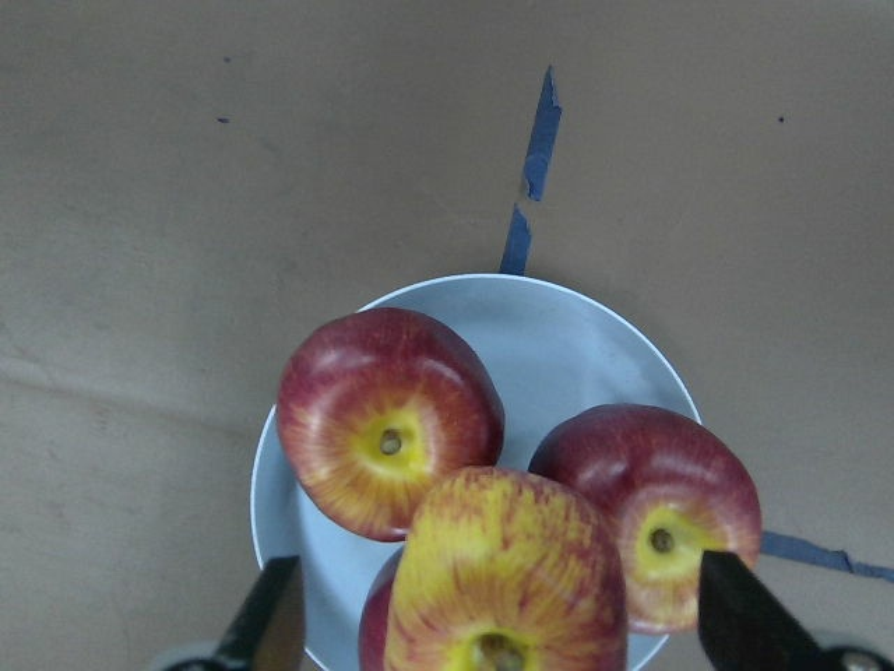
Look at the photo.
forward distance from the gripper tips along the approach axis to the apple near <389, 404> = 4cm
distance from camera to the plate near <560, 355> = 26cm
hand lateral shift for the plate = right by 3cm
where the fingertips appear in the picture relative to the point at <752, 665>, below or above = above
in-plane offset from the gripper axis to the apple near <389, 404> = left by 3cm and up by 3cm
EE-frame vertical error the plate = up by 4cm
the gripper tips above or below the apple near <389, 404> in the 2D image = below
